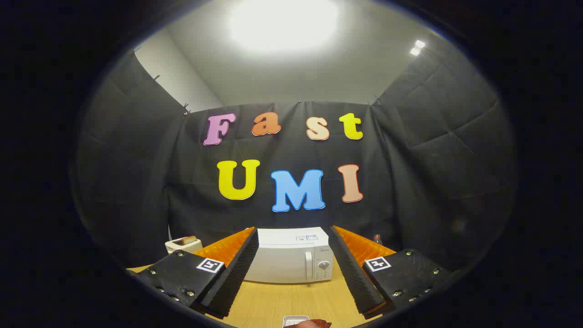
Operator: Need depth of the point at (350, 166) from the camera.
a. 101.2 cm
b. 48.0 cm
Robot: a
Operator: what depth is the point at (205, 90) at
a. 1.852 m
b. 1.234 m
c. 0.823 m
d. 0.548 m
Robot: a
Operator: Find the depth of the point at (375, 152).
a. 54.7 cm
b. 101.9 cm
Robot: b
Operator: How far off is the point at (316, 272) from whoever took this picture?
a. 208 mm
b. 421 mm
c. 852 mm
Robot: b
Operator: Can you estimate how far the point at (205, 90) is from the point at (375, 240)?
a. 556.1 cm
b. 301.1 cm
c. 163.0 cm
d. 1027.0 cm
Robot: b
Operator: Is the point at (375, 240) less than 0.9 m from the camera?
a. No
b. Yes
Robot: b
